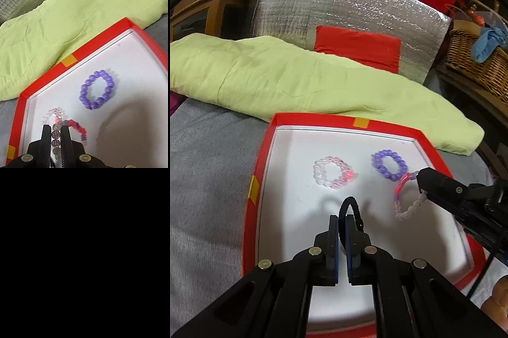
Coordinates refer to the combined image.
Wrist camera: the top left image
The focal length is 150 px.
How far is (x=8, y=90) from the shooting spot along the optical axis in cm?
32.0

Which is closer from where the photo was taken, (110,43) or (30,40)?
(110,43)

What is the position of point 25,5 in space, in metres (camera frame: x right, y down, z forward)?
(-0.328, -0.482, 0.751)

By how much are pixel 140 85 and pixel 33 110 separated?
0.209 meters

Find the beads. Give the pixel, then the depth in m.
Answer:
(55, 136), 0.120 m

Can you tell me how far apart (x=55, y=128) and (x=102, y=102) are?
8.1cm

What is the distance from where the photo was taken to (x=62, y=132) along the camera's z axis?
0.112 meters

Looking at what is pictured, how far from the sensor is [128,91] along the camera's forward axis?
17.8 cm

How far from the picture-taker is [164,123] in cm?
13.1

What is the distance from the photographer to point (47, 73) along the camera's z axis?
0.276 metres

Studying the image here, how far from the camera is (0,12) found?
2.451ft

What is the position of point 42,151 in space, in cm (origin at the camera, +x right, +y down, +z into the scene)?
(-2.5, 4.3, 8.4)

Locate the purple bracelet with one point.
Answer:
(97, 93)

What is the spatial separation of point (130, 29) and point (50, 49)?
152 mm

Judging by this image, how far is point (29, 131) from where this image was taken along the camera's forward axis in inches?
9.91

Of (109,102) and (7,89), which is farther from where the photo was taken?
(7,89)

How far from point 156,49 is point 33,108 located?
0.245 metres

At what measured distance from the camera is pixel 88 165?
0.238ft
